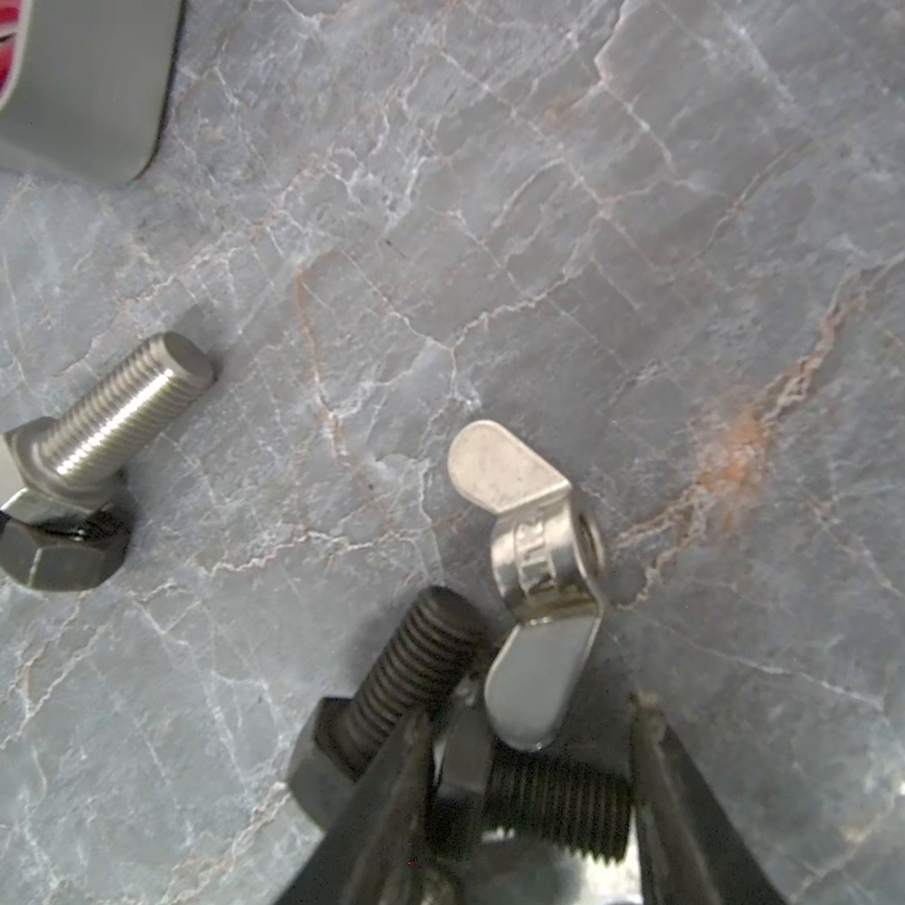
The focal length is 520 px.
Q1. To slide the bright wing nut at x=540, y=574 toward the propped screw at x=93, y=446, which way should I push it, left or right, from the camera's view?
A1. left

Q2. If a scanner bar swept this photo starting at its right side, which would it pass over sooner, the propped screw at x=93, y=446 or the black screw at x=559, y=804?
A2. the black screw

